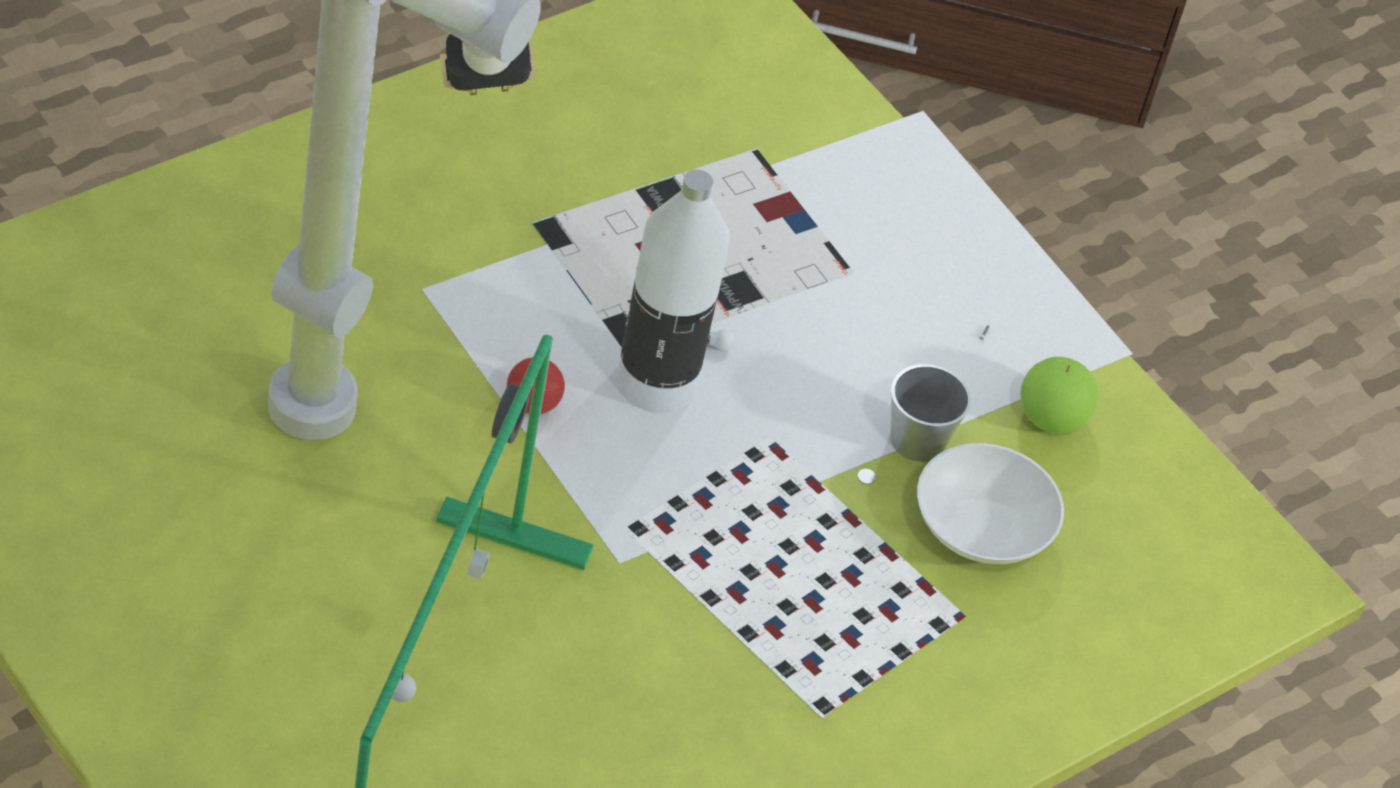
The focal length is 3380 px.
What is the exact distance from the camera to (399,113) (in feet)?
12.57

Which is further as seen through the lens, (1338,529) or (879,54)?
(879,54)

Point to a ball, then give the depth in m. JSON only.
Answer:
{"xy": [404, 689], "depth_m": 2.994}

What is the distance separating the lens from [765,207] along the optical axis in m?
3.82

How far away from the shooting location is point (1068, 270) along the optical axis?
4.75m

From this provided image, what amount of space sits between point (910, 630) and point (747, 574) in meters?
0.18

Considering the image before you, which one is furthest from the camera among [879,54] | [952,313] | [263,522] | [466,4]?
[879,54]

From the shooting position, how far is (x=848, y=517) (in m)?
3.54

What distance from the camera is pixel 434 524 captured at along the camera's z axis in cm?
345.6

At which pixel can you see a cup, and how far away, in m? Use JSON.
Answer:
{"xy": [926, 410], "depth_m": 3.630}

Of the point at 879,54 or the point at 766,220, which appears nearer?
the point at 766,220

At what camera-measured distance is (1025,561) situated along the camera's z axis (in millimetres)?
3537

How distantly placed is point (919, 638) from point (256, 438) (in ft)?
2.34

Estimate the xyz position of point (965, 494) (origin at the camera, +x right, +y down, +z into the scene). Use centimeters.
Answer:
(28.1, 10.6, 357.9)

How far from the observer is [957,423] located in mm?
3556

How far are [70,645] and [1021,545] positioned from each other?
3.231ft

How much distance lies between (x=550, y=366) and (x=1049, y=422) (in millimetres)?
539

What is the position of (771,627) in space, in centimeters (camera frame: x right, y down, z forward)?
(7.3, 23.7, 343.1)

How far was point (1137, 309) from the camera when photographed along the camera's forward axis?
4.72 meters
